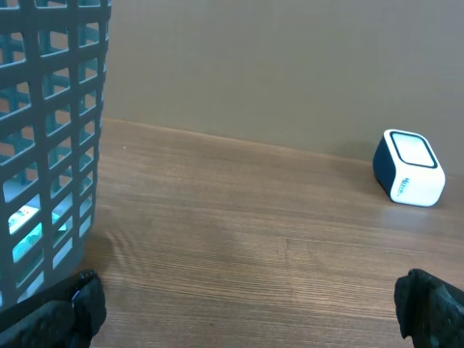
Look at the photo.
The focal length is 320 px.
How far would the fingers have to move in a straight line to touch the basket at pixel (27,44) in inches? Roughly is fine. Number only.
6
